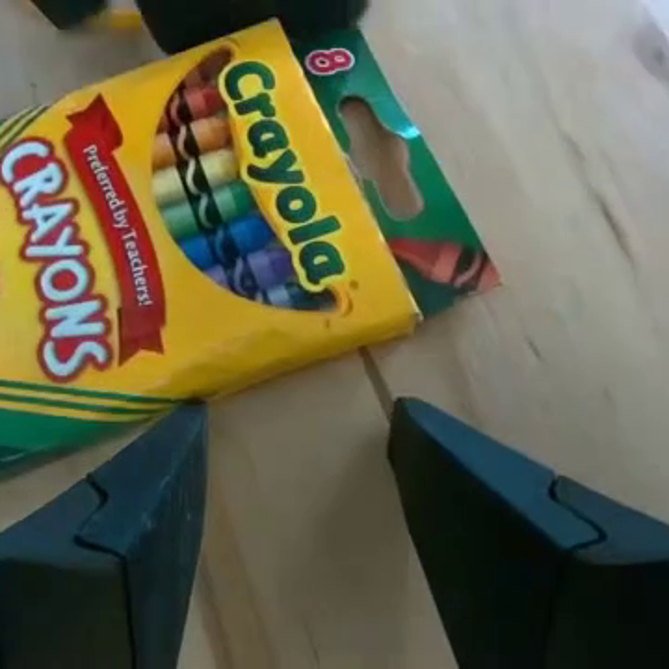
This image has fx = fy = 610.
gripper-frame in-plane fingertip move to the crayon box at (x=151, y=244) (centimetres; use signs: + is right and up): (-2.8, 3.4)
